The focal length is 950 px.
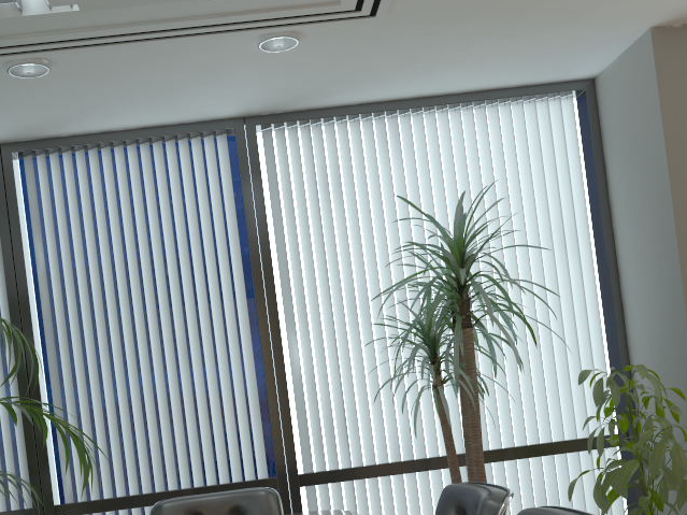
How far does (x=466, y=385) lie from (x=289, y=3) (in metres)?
2.31

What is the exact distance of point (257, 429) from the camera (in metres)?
5.90

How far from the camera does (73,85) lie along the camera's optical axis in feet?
16.6

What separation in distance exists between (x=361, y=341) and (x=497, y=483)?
1260mm

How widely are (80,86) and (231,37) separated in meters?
0.94

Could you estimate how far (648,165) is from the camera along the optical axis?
560cm

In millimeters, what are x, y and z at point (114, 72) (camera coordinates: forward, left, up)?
(4961, 1176, 940)

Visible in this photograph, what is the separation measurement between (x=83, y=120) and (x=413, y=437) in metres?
2.80

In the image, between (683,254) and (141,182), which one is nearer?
(683,254)

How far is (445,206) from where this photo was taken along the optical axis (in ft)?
20.3

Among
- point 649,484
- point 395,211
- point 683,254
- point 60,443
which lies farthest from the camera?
point 395,211

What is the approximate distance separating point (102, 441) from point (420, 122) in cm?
287

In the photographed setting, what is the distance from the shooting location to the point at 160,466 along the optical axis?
5789 millimetres

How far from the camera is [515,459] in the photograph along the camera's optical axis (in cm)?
594

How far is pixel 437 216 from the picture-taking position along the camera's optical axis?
6.22m

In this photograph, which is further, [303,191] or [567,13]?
[303,191]

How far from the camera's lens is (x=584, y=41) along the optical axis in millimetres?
5545

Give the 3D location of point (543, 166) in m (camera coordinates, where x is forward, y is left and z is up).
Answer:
(6.28, -1.28, 0.57)

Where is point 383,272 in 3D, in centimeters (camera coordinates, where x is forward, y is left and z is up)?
(612, -25, -10)

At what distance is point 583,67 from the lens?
6030 mm

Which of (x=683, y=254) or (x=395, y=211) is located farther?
(x=395, y=211)

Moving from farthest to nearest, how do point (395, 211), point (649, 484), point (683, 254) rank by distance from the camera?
point (395, 211), point (683, 254), point (649, 484)

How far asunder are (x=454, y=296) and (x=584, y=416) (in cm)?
156
